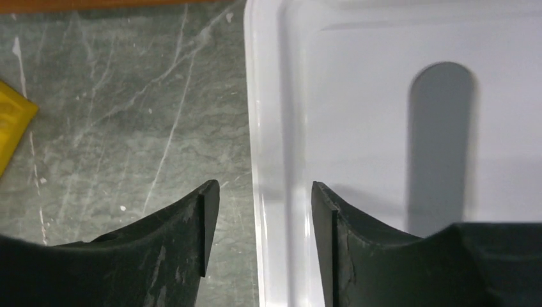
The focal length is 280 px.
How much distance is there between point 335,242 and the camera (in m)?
0.090

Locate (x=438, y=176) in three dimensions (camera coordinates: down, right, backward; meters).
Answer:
(0.014, 0.092, -0.156)

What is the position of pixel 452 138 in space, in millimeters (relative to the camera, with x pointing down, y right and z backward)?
(-8, 97, -152)

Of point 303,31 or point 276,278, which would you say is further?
point 276,278

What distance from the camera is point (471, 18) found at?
141mm

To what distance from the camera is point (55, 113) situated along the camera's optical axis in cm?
33.9

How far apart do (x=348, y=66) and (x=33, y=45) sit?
381mm

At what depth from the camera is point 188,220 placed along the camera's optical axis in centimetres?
10.3

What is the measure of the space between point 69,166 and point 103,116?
0.274 ft

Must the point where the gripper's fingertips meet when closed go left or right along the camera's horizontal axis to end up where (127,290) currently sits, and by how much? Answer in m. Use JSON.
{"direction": "left", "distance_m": 0.027}

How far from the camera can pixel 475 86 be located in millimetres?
146

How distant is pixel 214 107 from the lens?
1.044 feet

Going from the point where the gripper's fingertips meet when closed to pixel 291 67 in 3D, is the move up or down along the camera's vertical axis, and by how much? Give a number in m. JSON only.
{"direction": "up", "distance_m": 0.066}

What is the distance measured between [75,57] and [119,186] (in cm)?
16.2

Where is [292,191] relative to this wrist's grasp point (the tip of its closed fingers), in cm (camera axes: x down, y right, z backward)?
(0.5, 1.6, -1.8)

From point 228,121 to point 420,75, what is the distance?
0.216m

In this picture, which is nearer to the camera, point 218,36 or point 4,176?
point 218,36

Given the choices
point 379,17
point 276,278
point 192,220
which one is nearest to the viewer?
point 192,220

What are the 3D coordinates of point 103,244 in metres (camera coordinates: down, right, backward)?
(0.022, -0.042, -0.067)

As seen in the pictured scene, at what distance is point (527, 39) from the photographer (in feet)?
0.456

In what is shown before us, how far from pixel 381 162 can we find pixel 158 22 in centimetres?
28.6

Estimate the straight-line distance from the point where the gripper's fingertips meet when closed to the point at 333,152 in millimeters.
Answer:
45

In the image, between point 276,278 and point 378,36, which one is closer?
point 378,36

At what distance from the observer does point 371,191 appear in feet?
0.530

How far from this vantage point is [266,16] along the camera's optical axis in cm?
15.1

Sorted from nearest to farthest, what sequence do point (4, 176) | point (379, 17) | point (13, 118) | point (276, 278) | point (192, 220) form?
point (192, 220) → point (379, 17) → point (276, 278) → point (13, 118) → point (4, 176)

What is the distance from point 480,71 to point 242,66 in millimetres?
224
